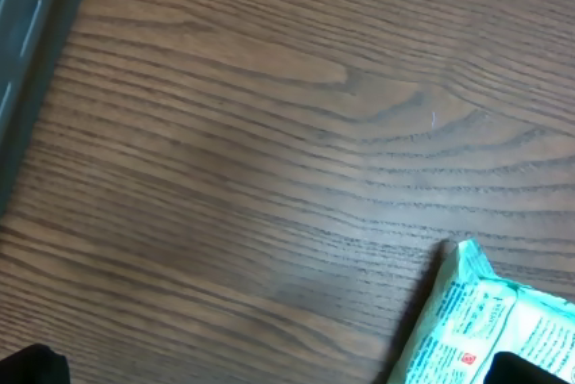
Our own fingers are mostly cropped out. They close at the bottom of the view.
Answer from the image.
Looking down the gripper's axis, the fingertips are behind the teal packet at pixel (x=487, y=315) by 7.6 cm.
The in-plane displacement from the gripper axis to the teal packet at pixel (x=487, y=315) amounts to 9.1 cm to the right and 4.6 cm down.
